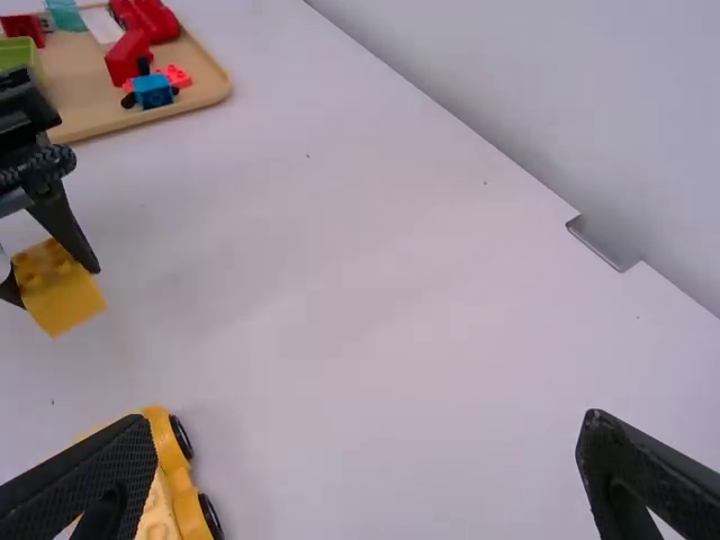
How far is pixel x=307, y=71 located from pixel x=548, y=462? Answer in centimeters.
Approx. 48.0 cm.
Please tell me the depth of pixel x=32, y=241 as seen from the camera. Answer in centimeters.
Approx. 34.2 cm.
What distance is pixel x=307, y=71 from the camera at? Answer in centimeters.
Approx. 53.0 cm.
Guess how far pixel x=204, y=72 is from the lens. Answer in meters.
Approx. 0.500 m.
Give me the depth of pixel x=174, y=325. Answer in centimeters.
Approx. 30.8 cm.
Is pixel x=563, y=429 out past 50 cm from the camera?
No.
